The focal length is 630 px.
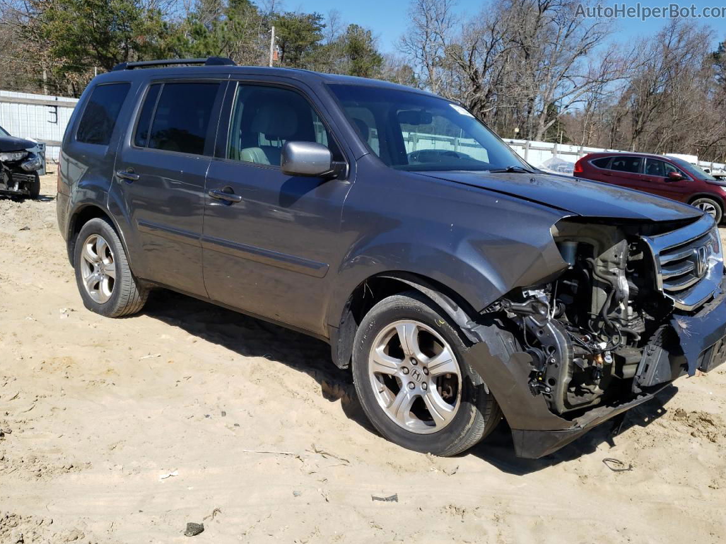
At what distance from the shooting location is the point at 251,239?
391 centimetres

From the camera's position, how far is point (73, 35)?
27.9 metres

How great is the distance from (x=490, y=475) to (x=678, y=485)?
3.21 feet

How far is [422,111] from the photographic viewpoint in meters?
4.25

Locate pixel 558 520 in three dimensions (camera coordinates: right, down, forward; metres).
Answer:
(0.90, 1.14, 2.90)

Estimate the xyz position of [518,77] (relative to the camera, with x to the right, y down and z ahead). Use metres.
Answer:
(9.75, -12.16, 39.14)

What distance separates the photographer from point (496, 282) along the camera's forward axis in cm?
288

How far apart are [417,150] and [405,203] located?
700 mm

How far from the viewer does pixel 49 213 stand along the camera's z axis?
10.0 m

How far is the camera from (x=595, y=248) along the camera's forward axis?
9.79 feet

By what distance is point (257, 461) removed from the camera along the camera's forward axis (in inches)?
128

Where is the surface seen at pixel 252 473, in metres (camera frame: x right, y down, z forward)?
(-0.54, 0.99, 3.14)

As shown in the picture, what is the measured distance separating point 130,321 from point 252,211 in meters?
2.04

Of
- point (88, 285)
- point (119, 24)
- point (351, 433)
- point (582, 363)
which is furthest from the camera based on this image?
point (119, 24)

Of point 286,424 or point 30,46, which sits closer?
point 286,424

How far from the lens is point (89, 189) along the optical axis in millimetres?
5109

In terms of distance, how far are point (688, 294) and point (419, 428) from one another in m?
1.56

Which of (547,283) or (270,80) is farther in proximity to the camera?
(270,80)

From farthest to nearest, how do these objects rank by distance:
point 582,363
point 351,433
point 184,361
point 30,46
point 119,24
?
point 30,46
point 119,24
point 184,361
point 351,433
point 582,363

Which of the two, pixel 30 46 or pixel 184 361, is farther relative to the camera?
pixel 30 46

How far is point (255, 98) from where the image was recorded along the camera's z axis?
162 inches

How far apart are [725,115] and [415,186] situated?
54.3m

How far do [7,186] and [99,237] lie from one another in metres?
6.82
